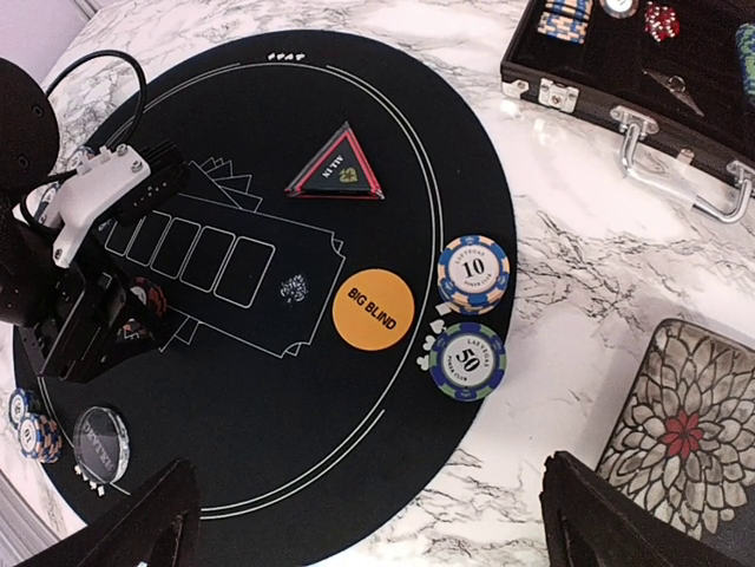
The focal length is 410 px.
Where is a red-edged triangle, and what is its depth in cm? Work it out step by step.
Pixel: (339, 174)
Opposite edges: (290, 196), (366, 159)
Apparent size = √((366 - 290)² + (196 - 159)²) = 85 px
Actual size ≈ 5.8 cm
Distance from the camera = focal length · actual size / apparent size = 410 · 5.8 / 85 = 28.0 cm
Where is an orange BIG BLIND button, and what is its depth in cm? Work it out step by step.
Pixel: (373, 306)
Opposite edges: (373, 269), (373, 350)
Apparent size = 350 - 269 = 81 px
Actual size ≈ 4.8 cm
Distance from the camera = focal length · actual size / apparent size = 410 · 4.8 / 81 = 24.3 cm
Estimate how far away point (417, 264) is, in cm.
24.5
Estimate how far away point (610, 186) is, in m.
0.235
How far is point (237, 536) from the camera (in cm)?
21.2
